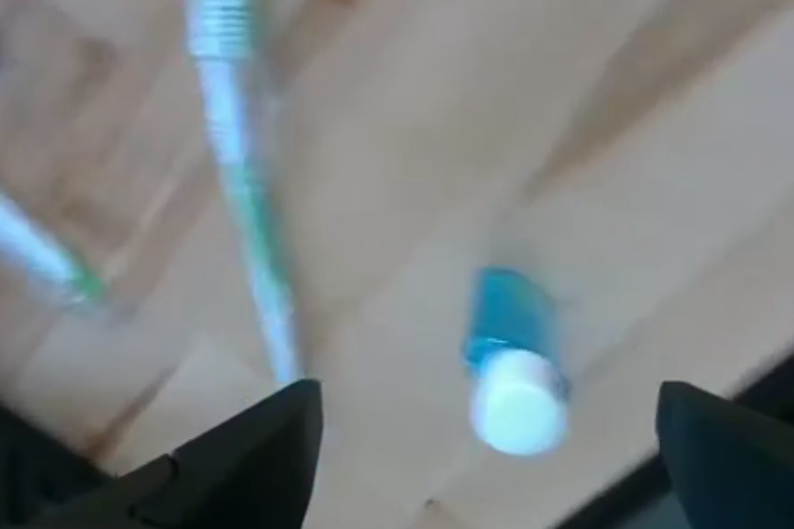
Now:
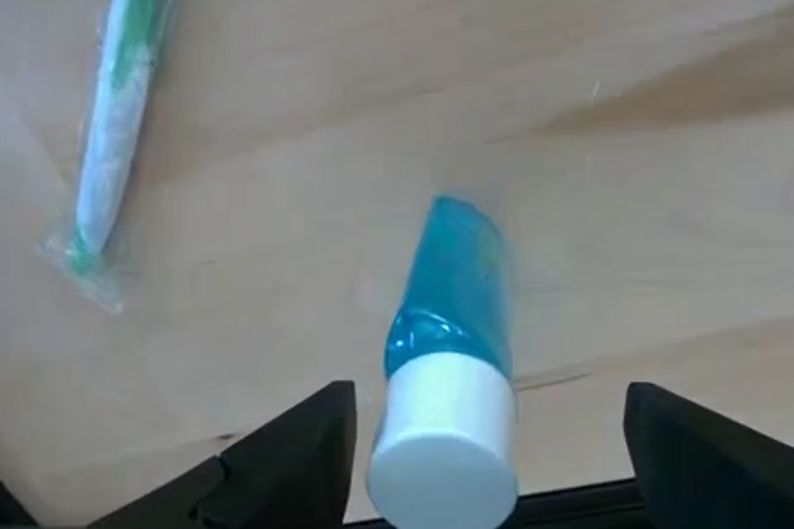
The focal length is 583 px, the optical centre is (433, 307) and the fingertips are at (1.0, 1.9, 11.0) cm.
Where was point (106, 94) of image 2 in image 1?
[273, 318]
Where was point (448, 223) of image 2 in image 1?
[492, 284]
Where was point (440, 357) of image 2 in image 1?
[501, 356]
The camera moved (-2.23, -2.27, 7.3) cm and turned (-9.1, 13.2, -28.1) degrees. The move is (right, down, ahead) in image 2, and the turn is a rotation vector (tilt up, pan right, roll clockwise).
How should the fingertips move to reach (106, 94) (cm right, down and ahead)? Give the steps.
In image 1: (273, 318)
Lens distortion: small
Corrected for the turn = (273, 318) rotated by (9.1, -13.2, 28.1) degrees = (156, 104)
Shift in x = 156 - 106 = 50 px
Pixels from centre = 156 - 433 = -277 px
Depth = (focal length · move right - pixels from centre · move ahead) / shift = (583 · (-2.23) - (-277) · 7.3) / 50 = (-1300.09 - (-2022.1)) / 50 = 722.01 / 50 = 14.4 cm
Right of the camera = (x - centre x) · depth / focal length = (106 - 433) · 14.4 / 583 = -8.1 cm
Down from the camera = (y - centre y) · depth / focal length = (94 - 307) · 14.4 / 583 = -5.3 cm
From the fingertips = (right, down, depth) - fingertips = (-8.1, -5.3, 14.4) - (1.0, 1.9, 11.0) = (-9.1, -7.2, 3.4) cm
Between the fingers? no
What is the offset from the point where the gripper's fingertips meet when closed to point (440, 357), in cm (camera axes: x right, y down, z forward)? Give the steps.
In image 1: (501, 356)
Lens distortion: small
Corrected for the turn = (501, 356) rotated by (9.1, -13.2, 28.1) degrees = (362, 260)
Shift in y = 260 - 357 = -97 px
Pixels from centre = 260 - 307 = -47 px
Depth = (focal length · move down - pixels from centre · move ahead) / shift = (583 · (-2.27) - (-47) · 7.3) / (-97) = (-1323.41 - (-343.1)) / (-97) = -980.31 / (-97) = 10.1 cm
Right of the camera = (x - centre x) · depth / focal length = (440 - 433) · 10.1 / 583 = 0.1 cm
Down from the camera = (y - centre y) · depth / focal length = (357 - 307) · 10.1 / 583 = 0.9 cm
From the fingertips = (right, down, depth) - fingertips = (0.1, 0.9, 10.1) - (1.0, 1.9, 11.0) = (-0.9, -1.0, -0.9) cm
Between the fingers? maybe
